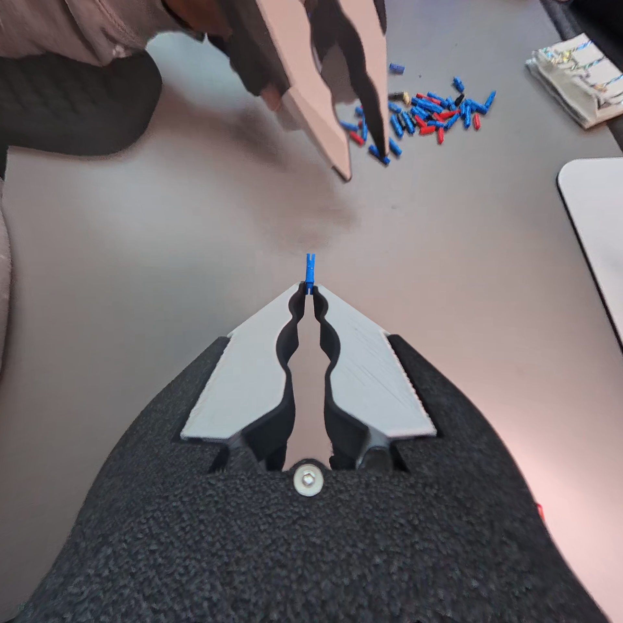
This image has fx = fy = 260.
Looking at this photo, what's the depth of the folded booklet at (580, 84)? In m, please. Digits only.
0.269
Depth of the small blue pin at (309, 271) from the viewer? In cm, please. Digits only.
15.1
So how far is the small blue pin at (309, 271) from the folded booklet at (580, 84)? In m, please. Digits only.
0.369
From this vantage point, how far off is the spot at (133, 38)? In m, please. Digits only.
0.205
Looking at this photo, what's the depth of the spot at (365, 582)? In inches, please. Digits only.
1.6
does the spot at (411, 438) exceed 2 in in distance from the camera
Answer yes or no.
yes
